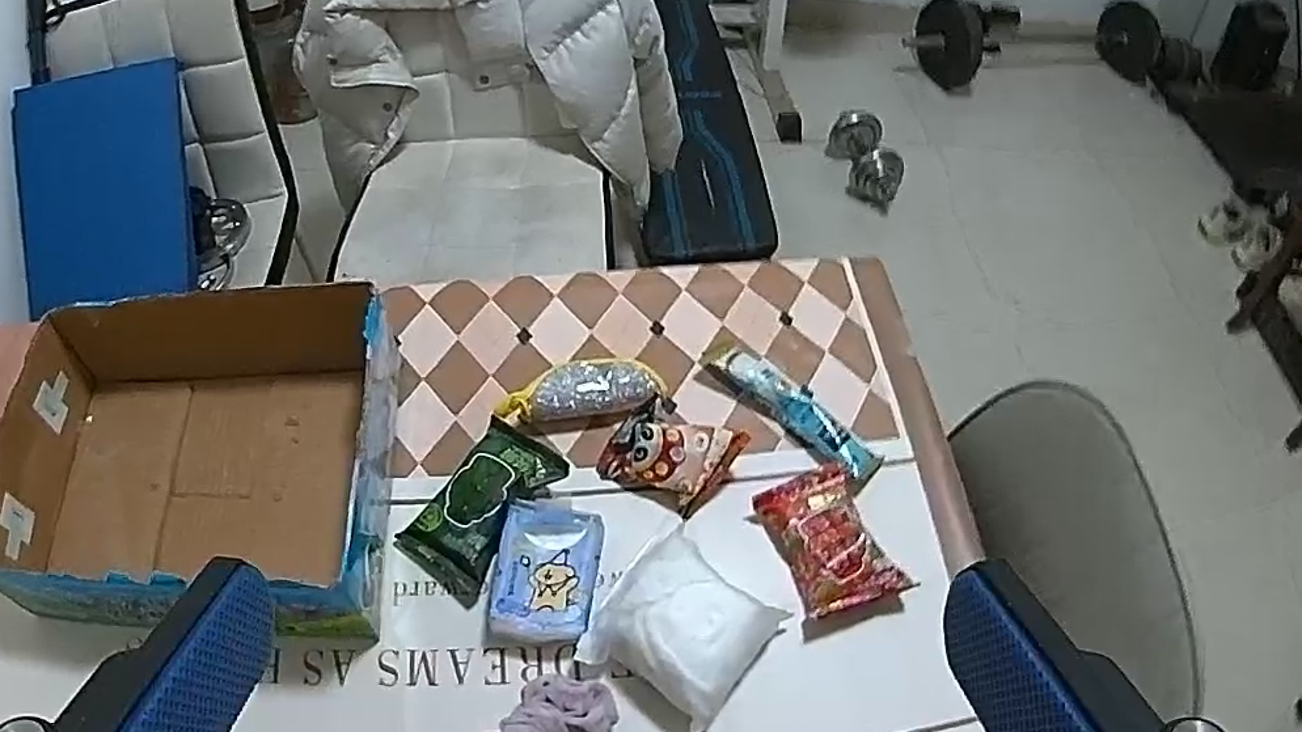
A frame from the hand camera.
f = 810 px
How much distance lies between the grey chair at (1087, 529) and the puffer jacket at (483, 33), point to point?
Approximately 109.0 centimeters

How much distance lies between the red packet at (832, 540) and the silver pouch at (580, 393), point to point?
Approximately 22.6 centimeters

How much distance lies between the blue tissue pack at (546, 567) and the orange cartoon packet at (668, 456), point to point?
Approximately 12.3 centimeters

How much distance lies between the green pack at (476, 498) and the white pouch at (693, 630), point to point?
Approximately 18.8 centimeters

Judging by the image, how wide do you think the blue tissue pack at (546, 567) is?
Approximately 7.4 centimeters

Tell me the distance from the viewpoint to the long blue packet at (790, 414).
Approximately 64.3 centimeters

